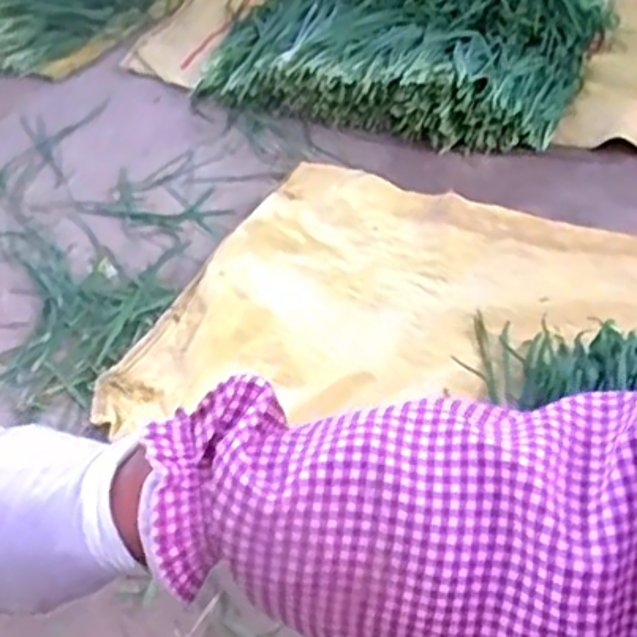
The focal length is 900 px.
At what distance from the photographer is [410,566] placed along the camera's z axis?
0.341 m

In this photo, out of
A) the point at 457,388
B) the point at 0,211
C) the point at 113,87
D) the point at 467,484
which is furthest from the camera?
the point at 113,87

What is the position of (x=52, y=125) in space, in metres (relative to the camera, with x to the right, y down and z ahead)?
(-0.426, -0.309, 1.447)

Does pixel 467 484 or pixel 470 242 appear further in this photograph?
pixel 470 242

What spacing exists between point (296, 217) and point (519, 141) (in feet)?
1.251

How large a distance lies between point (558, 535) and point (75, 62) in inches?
57.83

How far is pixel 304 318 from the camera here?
3.624 ft

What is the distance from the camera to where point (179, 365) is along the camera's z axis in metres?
1.048

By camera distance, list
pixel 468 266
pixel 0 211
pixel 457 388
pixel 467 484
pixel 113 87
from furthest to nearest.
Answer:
pixel 113 87 → pixel 0 211 → pixel 468 266 → pixel 457 388 → pixel 467 484

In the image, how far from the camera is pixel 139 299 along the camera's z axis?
3.765 feet

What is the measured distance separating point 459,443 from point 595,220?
3.248 ft

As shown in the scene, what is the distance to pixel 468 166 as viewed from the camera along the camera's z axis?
4.321 feet

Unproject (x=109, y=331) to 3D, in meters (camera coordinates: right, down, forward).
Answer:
(-0.255, 0.015, 1.105)

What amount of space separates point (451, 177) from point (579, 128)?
0.238 m

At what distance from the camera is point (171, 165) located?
135.5 cm

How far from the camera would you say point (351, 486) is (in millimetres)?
343

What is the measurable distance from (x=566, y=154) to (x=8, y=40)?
0.968 metres

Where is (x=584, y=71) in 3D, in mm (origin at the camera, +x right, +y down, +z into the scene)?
(439, -408, 1487)

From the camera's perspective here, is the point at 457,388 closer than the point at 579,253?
Yes

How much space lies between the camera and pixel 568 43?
1.510 meters

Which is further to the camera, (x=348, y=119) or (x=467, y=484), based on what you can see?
(x=348, y=119)

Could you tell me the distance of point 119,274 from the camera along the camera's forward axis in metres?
1.178

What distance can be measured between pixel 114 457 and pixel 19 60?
54.44 inches
